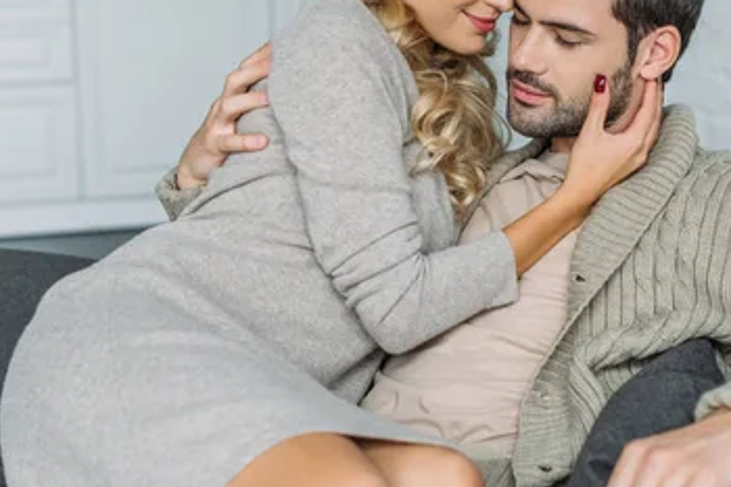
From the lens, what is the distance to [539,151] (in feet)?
7.37

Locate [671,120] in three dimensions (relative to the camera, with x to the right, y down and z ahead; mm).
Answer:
(394, -159, 2140)

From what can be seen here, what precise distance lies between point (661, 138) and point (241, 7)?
324 centimetres

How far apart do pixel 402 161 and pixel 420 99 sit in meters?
0.17

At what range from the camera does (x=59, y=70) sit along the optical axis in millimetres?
5100

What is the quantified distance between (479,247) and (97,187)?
3.40 m

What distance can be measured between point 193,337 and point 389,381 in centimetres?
36

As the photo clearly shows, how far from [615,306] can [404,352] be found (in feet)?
0.86

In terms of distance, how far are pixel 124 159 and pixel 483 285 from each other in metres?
3.40

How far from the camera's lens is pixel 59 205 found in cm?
518

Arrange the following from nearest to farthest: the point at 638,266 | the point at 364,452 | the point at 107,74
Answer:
the point at 364,452 < the point at 638,266 < the point at 107,74

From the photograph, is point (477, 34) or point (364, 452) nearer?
point (364, 452)

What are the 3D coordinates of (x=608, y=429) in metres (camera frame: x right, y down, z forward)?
(0.25, 0.19, 1.71)

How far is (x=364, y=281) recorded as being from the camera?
74.3 inches

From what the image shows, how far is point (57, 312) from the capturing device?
1888mm

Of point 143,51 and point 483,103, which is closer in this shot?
point 483,103

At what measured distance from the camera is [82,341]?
181 centimetres

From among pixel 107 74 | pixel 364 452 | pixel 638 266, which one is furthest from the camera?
pixel 107 74

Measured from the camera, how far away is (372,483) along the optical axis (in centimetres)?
156

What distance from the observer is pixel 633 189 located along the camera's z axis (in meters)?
2.04

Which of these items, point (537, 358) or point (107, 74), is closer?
point (537, 358)

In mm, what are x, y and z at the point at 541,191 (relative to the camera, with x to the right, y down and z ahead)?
(232, -69, 2188)

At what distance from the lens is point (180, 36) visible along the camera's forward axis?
517cm
